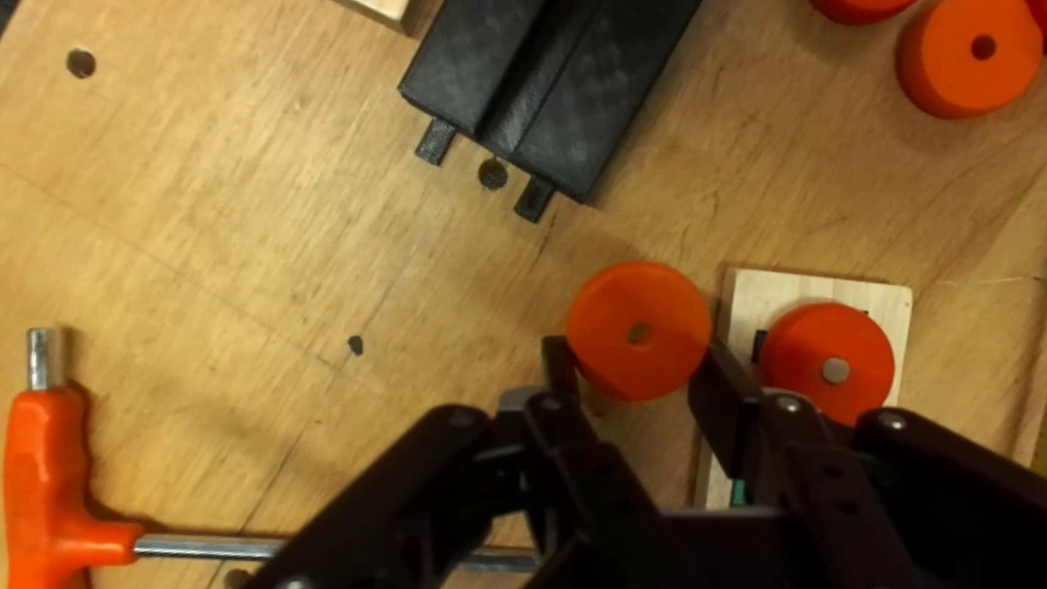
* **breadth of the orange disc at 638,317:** 0.04 metres.
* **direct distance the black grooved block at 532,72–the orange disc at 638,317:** 0.08 metres.
